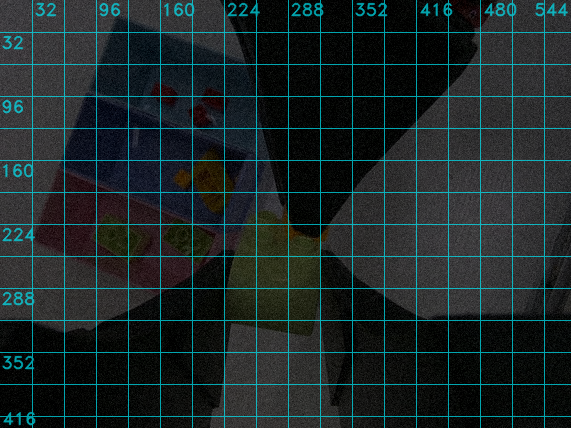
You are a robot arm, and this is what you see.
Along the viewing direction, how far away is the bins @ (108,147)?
approx. 14.4in
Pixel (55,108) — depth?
approx. 15.5in
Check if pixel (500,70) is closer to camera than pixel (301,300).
no
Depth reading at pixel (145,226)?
approx. 15.0in
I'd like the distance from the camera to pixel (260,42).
approx. 3.7in
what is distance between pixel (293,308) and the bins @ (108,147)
approx. 13.0in
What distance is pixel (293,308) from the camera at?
approx. 4.6in
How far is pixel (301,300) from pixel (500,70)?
approx. 14.3in
